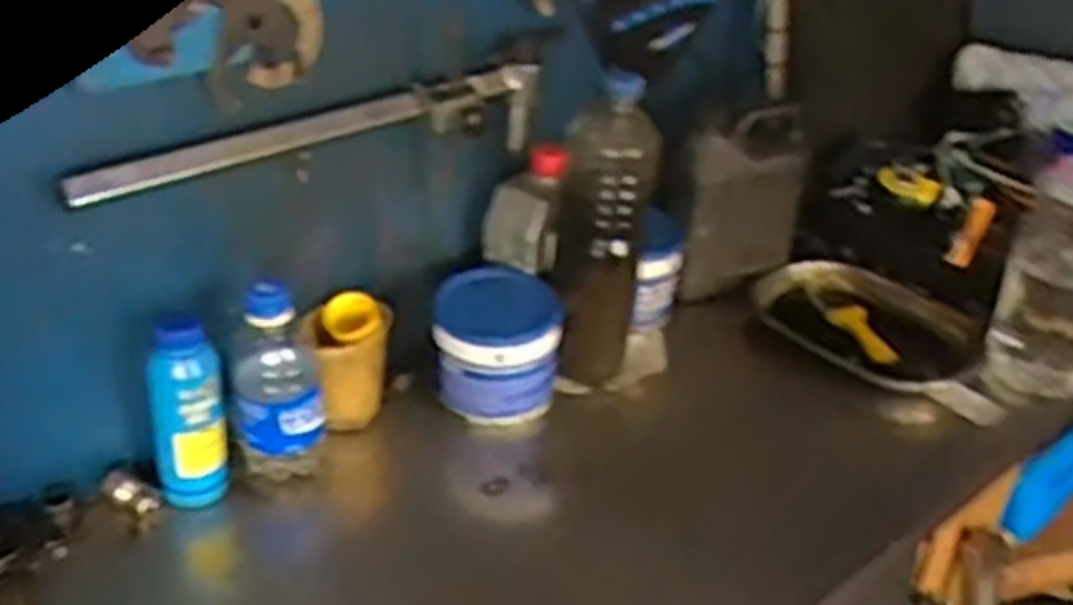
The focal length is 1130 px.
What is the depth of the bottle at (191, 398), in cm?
82.3
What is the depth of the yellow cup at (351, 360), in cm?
90.6
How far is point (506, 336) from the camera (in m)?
0.898
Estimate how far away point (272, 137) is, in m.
0.815
